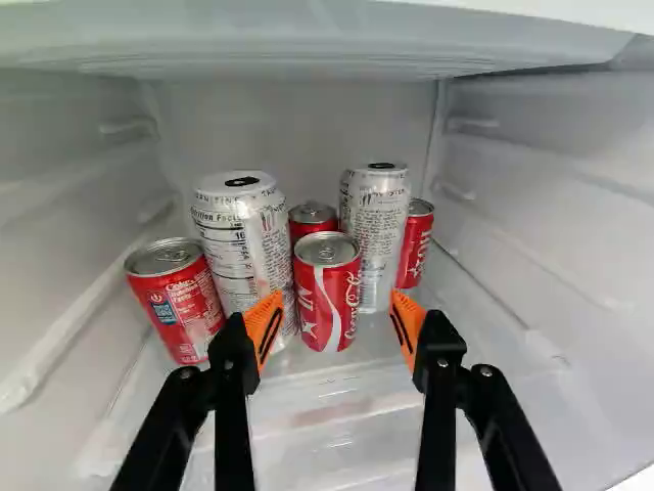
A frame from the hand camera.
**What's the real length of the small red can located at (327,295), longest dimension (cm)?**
10.9

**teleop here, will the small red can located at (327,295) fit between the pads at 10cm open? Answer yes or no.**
Yes.

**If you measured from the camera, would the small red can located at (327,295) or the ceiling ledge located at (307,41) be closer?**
ceiling ledge

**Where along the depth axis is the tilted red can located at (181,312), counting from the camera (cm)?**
18.6

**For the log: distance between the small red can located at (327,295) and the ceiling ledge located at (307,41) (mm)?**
150

